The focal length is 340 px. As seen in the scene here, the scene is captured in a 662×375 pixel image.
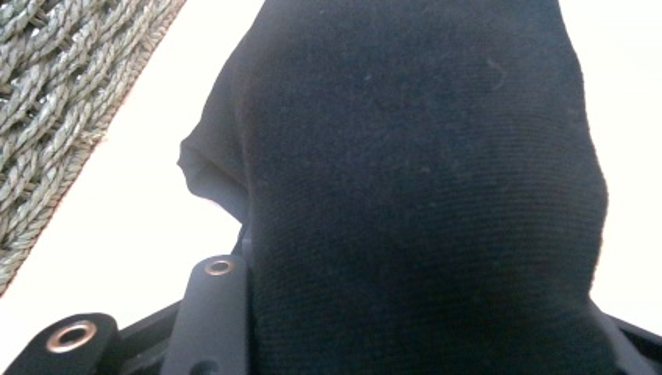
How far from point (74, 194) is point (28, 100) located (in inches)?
1.54

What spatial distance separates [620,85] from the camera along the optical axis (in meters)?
0.152

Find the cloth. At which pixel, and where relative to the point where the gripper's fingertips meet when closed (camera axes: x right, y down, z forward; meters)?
(422, 180), offset (0.007, -0.008, -0.054)

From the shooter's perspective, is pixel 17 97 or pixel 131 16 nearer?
pixel 17 97

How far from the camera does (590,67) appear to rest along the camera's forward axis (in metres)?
0.156

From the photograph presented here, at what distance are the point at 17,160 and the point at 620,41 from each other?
256 mm

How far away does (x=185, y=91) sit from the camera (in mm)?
152

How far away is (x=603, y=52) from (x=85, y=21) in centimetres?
22.1

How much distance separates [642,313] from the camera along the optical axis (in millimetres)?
119

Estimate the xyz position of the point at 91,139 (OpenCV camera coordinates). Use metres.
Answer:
(-0.098, -0.019, 0.138)

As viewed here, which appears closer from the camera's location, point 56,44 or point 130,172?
point 56,44

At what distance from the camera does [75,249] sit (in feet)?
0.416

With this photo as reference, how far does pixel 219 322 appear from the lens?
6.2 cm

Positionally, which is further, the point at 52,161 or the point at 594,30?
the point at 594,30

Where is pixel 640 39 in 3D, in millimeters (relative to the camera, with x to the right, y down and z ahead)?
(148, -70, 161)

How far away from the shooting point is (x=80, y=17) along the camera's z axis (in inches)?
4.75

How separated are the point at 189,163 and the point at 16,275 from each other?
7.3cm

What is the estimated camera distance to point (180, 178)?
136mm
